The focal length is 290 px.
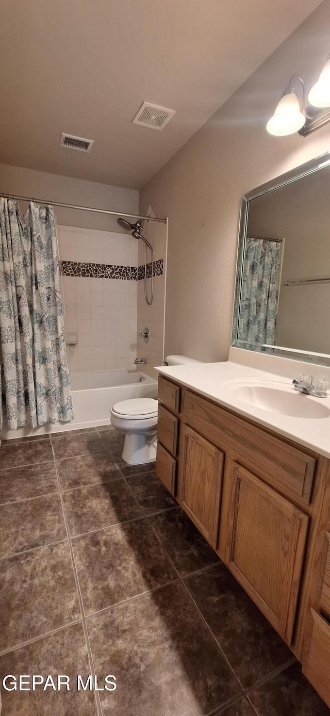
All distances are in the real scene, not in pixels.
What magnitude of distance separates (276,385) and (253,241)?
84 cm

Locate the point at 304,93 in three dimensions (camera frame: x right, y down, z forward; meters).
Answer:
(0.59, -1.12, 1.21)

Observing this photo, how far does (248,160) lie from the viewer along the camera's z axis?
157cm

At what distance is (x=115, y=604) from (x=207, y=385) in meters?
0.91

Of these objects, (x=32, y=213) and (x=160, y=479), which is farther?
(x=32, y=213)

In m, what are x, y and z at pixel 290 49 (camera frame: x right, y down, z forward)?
(0.57, -1.41, 1.30)

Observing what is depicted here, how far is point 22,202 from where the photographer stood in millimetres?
2744

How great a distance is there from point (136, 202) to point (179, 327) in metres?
1.76

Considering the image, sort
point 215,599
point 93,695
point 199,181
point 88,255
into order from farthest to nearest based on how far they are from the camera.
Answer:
point 88,255 > point 199,181 > point 215,599 > point 93,695

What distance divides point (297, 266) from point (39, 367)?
1983 millimetres

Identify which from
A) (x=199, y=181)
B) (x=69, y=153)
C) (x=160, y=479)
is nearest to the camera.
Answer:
(x=160, y=479)

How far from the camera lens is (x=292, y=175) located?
4.30 feet

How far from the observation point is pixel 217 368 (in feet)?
5.05

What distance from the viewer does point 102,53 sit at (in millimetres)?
1446

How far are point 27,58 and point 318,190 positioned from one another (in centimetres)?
164

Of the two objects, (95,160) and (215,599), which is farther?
(95,160)

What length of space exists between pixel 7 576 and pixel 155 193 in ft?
9.91

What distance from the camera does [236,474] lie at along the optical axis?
990mm

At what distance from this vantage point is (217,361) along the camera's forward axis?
1917mm

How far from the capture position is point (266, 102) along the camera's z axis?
4.72 feet

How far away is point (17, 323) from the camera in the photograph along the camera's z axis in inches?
89.2

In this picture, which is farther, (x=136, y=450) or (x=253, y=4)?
(x=136, y=450)

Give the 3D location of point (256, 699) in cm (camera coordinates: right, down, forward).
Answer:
(27, 99, 83)
